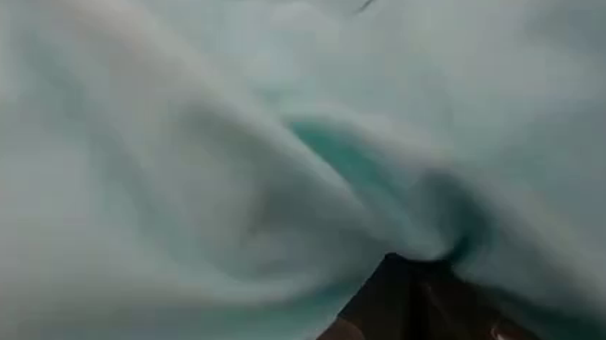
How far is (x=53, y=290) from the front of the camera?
11.2cm

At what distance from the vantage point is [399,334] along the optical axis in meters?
0.066

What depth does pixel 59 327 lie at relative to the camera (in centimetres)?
11.1

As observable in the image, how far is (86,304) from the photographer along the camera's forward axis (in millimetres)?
111
